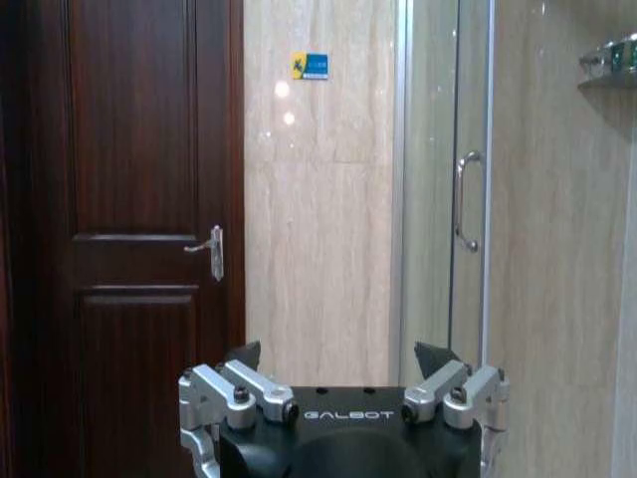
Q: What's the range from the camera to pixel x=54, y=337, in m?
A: 1.146 metres.
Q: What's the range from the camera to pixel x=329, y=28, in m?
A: 1.080 metres.
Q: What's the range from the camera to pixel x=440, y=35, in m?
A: 0.842 metres.
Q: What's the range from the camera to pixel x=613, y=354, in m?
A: 1.150 metres.
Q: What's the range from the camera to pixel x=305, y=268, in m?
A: 1.111 metres.
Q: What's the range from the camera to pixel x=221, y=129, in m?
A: 1.155 metres.
